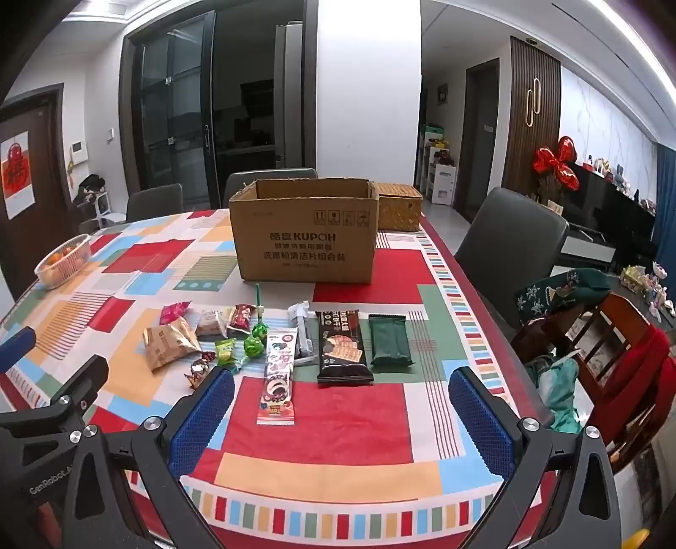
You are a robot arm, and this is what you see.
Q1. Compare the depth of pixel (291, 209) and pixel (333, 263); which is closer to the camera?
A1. Pixel (291, 209).

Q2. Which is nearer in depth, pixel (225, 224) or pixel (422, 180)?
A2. Pixel (225, 224).

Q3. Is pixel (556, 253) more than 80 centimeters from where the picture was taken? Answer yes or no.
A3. No.

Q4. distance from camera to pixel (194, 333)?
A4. 32.1 centimeters.

